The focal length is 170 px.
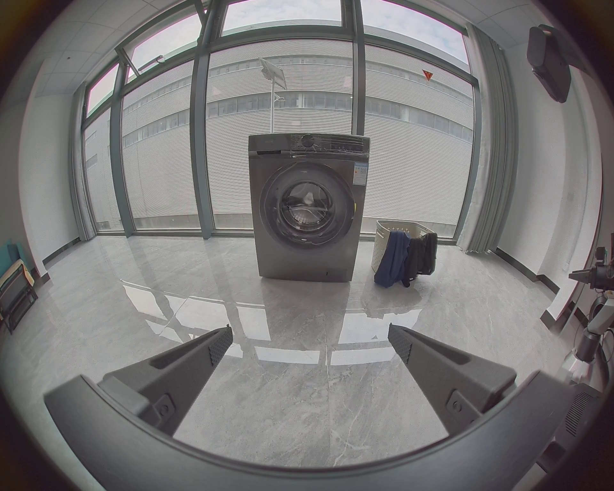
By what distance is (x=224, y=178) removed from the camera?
149.7 cm

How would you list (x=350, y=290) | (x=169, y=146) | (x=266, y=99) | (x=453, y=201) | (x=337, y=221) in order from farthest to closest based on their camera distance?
1. (x=453, y=201)
2. (x=169, y=146)
3. (x=266, y=99)
4. (x=350, y=290)
5. (x=337, y=221)

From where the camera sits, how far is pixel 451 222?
1.619m

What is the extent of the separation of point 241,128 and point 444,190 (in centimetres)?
221.0

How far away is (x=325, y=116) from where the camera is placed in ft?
4.021

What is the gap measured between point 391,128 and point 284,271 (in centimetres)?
157.8

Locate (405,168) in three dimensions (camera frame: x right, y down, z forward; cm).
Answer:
(97.8, -76.4, 140.9)

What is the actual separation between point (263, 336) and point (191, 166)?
1.755 meters

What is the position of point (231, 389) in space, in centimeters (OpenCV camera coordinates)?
(-26.6, 51.3, 44.1)

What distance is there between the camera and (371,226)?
1686 mm

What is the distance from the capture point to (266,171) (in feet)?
2.506

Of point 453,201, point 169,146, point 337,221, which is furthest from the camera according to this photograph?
point 453,201

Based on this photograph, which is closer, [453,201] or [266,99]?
[266,99]

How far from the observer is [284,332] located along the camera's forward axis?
0.695 metres

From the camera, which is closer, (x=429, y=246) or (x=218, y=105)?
(x=429, y=246)

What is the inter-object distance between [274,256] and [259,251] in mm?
92

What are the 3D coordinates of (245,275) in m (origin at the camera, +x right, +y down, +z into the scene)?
(-0.414, 0.207, 1.080)

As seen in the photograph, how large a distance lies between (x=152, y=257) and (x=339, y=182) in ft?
5.678

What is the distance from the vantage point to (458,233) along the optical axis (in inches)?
63.41

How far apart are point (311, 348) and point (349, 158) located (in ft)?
2.826

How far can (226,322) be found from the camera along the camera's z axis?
28.37 inches

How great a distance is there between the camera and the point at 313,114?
122.2 cm
